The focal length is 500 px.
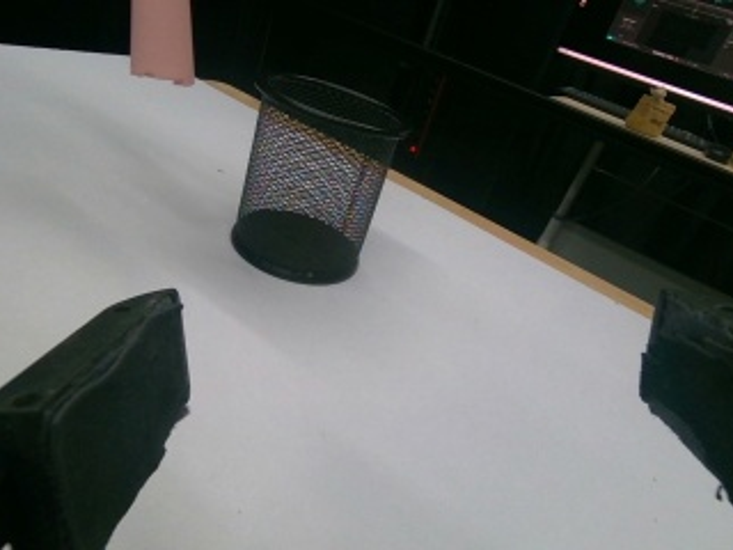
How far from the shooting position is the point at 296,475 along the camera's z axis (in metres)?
0.182

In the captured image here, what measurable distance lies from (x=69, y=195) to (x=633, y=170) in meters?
1.674

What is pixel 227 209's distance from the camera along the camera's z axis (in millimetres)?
346

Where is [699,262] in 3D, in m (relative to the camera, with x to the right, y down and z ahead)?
(1.051, -0.040, 1.545)

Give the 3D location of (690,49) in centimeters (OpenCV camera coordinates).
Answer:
(90.0, -62.6, 135.8)

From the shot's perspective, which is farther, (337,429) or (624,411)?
(624,411)

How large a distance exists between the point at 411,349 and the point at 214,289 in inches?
4.33

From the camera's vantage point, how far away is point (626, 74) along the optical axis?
144.4cm

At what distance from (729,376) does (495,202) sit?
6.042 ft

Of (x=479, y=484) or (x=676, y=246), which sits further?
(x=676, y=246)

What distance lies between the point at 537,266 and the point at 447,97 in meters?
1.603

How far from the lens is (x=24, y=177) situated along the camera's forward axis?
29.5 cm

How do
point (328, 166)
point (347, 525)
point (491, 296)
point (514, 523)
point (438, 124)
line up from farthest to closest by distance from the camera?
point (438, 124) → point (491, 296) → point (328, 166) → point (514, 523) → point (347, 525)

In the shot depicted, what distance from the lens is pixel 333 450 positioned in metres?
0.198

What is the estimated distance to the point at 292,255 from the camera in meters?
0.287

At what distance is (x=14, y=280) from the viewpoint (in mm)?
220

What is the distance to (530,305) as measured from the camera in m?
0.368

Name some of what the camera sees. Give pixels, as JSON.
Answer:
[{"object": "mesh cup", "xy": [310, 175]}]
